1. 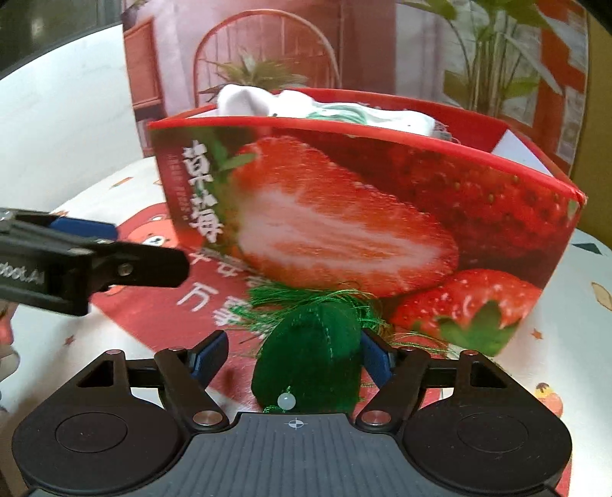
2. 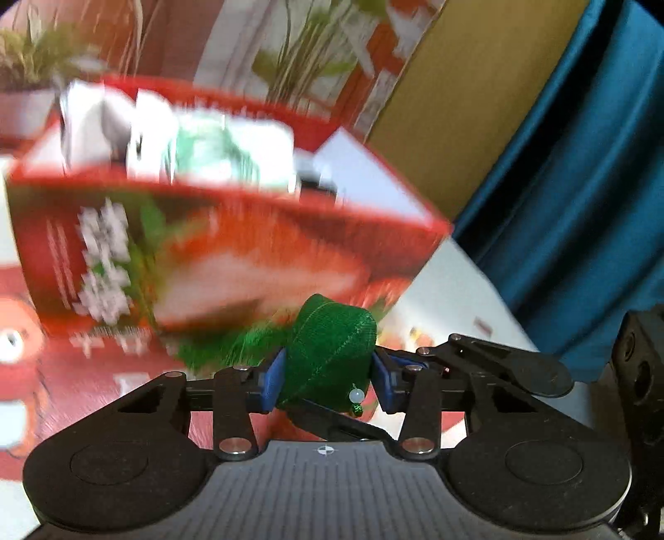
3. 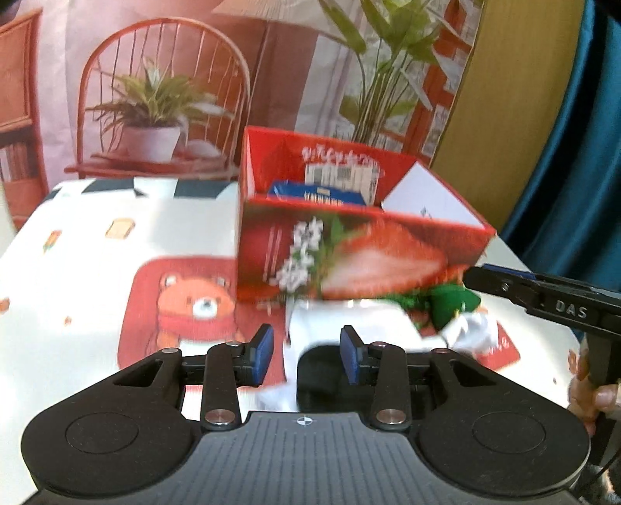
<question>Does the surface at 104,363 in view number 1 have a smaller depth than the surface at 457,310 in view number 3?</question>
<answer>yes</answer>
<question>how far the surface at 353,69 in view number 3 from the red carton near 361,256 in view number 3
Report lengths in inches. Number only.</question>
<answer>18.8</answer>
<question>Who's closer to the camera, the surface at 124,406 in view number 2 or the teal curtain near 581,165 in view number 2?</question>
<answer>surface at 124,406 in view number 2</answer>
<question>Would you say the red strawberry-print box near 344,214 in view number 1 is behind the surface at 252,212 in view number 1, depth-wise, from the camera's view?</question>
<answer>no</answer>
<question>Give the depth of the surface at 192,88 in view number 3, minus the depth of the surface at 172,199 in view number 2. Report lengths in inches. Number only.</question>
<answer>14.1</answer>
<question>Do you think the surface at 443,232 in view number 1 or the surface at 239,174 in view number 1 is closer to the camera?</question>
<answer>surface at 443,232 in view number 1</answer>
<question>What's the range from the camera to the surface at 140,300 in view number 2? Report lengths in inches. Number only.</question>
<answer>6.3</answer>
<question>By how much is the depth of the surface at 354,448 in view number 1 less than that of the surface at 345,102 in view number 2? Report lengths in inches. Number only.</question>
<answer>19.7</answer>
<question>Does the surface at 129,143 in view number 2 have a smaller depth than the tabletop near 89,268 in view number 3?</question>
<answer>yes</answer>
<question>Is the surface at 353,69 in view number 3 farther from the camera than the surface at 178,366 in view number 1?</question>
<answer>yes</answer>
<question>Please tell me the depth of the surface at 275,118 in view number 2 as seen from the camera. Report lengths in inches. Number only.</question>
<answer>12.5</answer>
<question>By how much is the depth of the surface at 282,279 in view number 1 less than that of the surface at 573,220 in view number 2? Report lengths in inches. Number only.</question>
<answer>10.4</answer>
